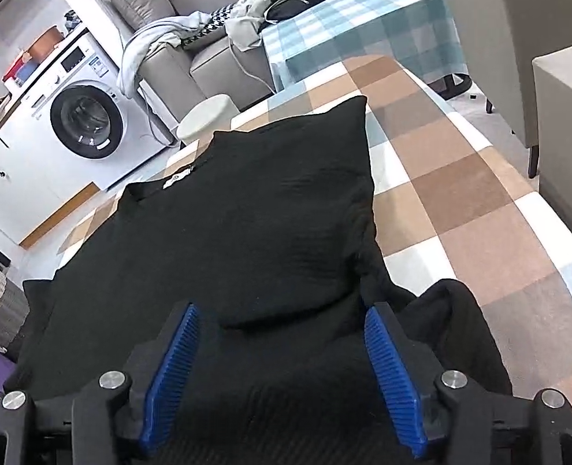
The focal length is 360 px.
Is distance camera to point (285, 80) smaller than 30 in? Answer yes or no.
No
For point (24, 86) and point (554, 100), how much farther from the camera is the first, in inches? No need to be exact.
59 in
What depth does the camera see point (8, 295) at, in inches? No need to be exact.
52 in
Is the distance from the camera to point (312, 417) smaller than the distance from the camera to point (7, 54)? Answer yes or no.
Yes
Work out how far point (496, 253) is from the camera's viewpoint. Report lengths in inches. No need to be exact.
8 in
